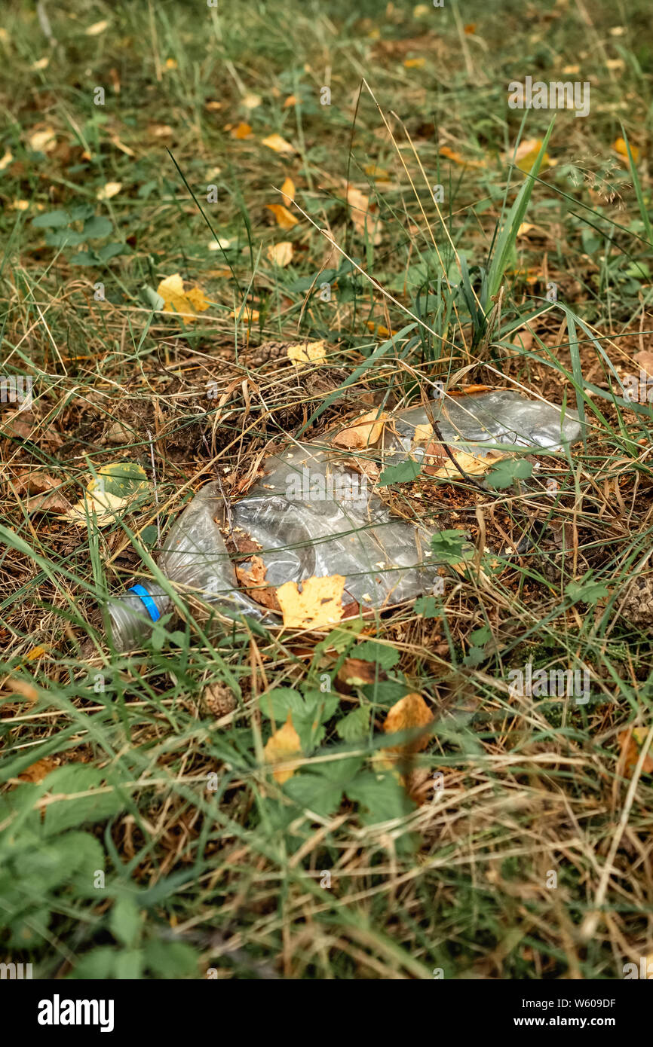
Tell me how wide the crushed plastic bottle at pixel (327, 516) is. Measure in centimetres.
10.7 cm
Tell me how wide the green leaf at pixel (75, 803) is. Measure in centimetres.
3.1 cm
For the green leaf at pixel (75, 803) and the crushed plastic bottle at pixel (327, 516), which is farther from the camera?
the crushed plastic bottle
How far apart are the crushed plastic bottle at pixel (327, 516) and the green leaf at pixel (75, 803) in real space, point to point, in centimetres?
21.3 cm
